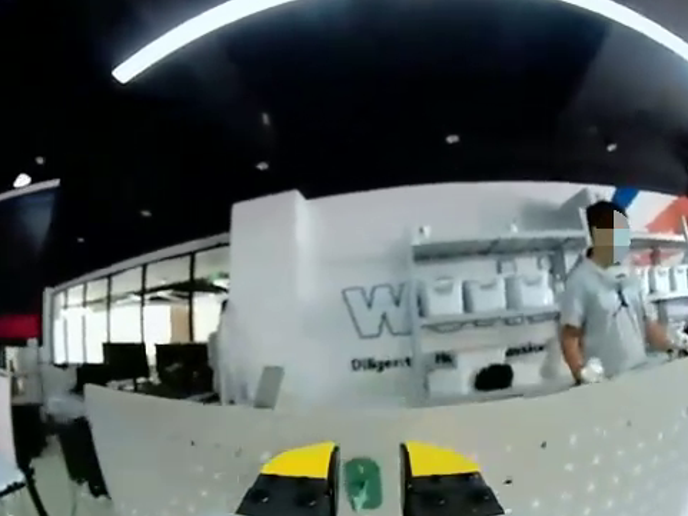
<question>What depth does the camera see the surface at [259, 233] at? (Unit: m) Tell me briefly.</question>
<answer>Maybe 2.85 metres.</answer>
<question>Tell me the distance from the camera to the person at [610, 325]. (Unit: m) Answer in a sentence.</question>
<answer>The camera is 0.86 metres from the person at [610, 325].</answer>
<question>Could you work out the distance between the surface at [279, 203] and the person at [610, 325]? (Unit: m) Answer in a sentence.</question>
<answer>I get 2.77 metres.</answer>
